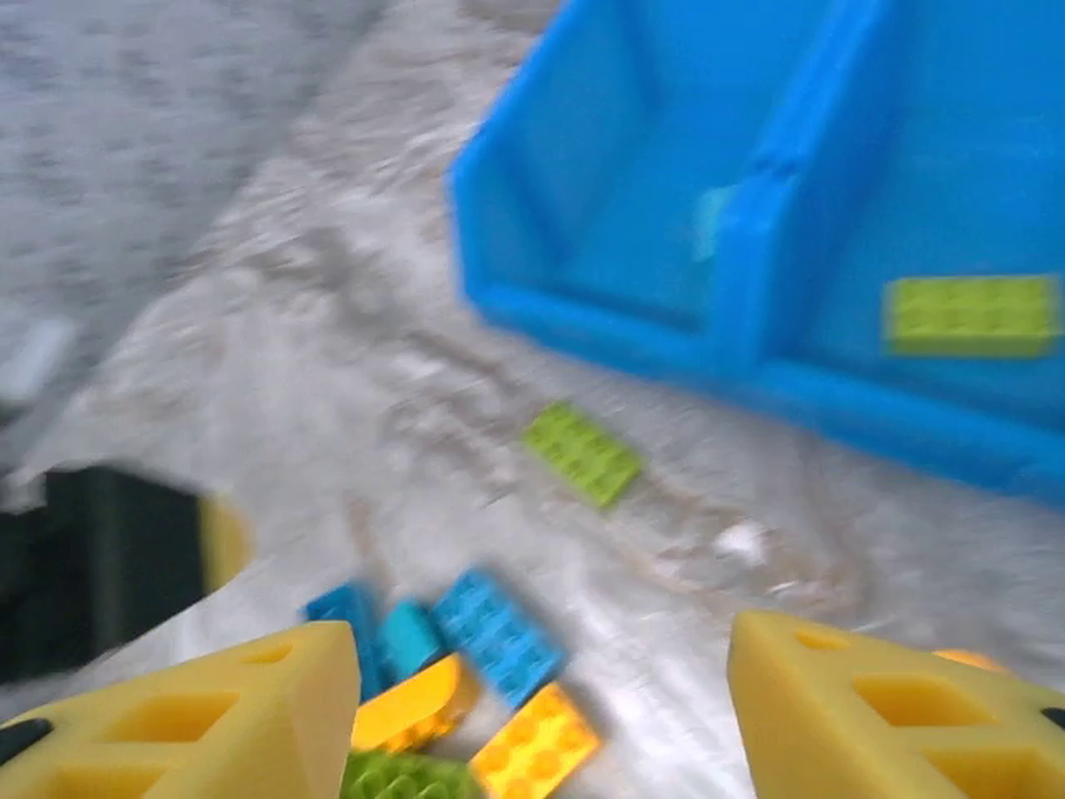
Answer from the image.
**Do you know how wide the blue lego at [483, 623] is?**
About 31 millimeters

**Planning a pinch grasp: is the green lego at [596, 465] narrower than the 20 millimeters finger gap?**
Nope

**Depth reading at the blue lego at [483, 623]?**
About 305 millimeters

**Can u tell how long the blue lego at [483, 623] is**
About 64 millimeters

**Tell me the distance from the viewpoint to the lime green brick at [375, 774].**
About 286 millimeters

